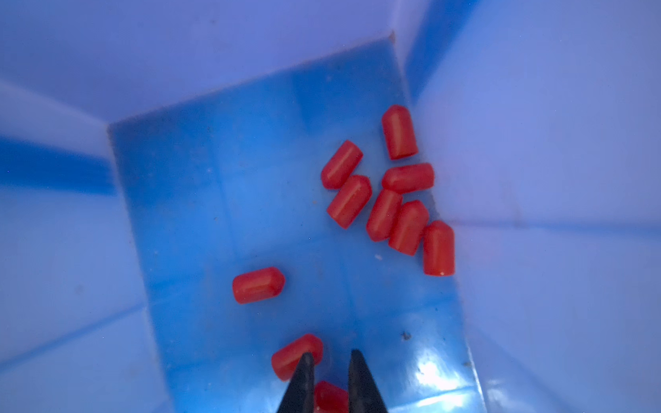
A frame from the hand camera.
Question: Which object lies further away from the lens, the surface at (169, 5) or the sleeve seen at (328, 400)?
Answer: The sleeve seen at (328, 400).

Question: Camera distance of the surface at (17, 264)?
Answer: About 7.5 cm.

Question: What's the z-distance of the surface at (171, 299) from the camera?
Answer: About 11.6 cm.

Question: distance camera the surface at (274, 193)
Answer: About 11.5 cm.

Question: More than 20 cm between the camera and the surface at (437, 237)? Return a boolean.
Answer: False

Question: How far away does the surface at (380, 321) sit from the point where this was shot?
Answer: About 11.0 cm.

Question: Distance of the surface at (171, 299) relative to the sleeve seen at (328, 400)?
Answer: About 7.7 cm.

Question: the depth at the surface at (400, 338)?
Answer: About 10.9 cm.

